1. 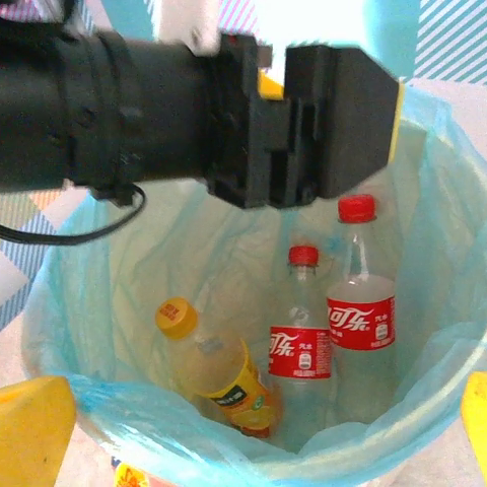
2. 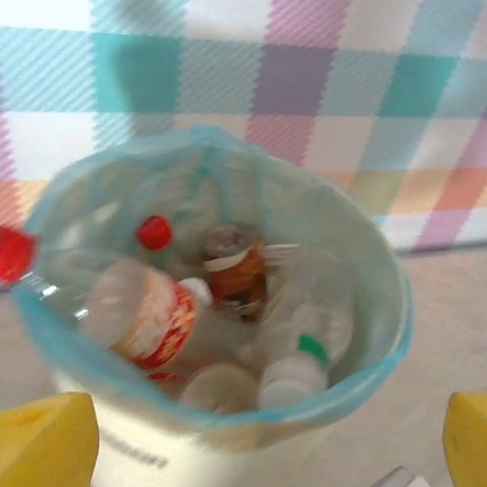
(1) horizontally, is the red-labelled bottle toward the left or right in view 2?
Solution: left
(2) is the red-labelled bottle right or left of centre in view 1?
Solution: right
